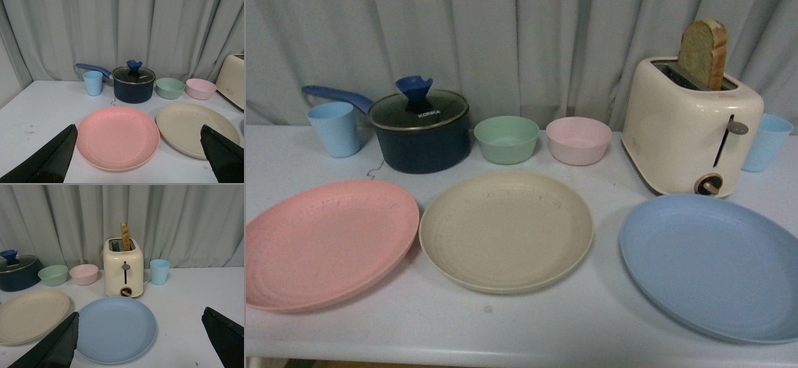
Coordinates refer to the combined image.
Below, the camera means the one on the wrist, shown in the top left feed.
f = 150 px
Operator: If the gripper moves 100 mm in the direction it points, is it still short of the pink plate at 117,136, or not? Answer yes or no.
Robot: Yes
Operator: What would it take, sideways and vertically, for the arm to point at the beige plate at 194,127 in mm? Use signs: + is right and up.
Robot: 213, -250
Operator: what's the side-to-side gap from the fingers to the pink plate at 117,136
Measure in mm. Positive means right.
Robot: -21
Operator: How far does the beige plate at 194,127 lie from the point of view of this shot in mm?
Robot: 461
